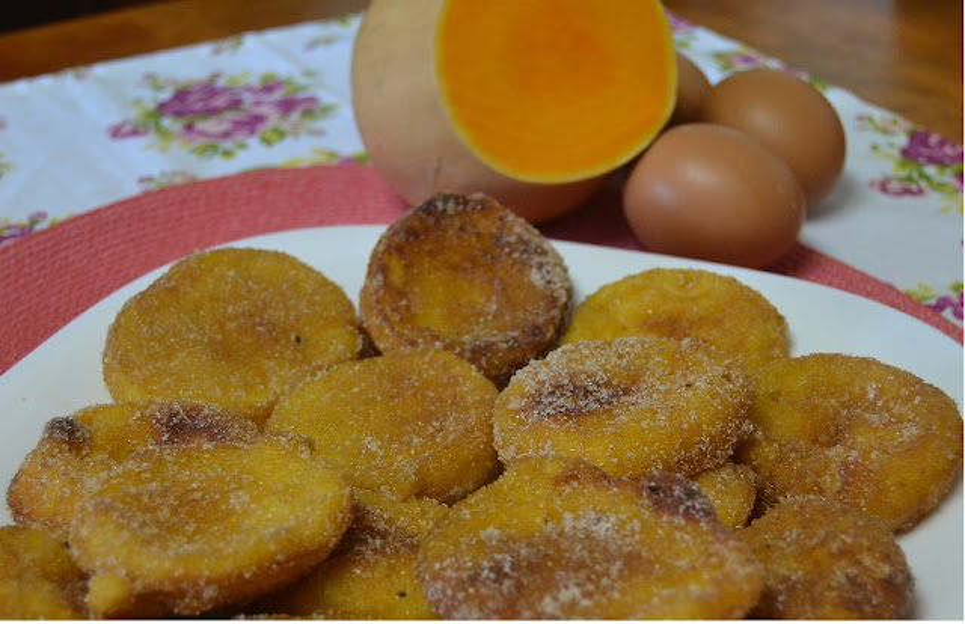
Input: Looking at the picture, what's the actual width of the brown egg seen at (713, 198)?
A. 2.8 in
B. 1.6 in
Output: B
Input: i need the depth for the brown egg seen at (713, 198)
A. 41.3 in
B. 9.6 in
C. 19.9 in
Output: C
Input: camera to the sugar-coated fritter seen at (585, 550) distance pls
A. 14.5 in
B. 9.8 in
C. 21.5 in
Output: A
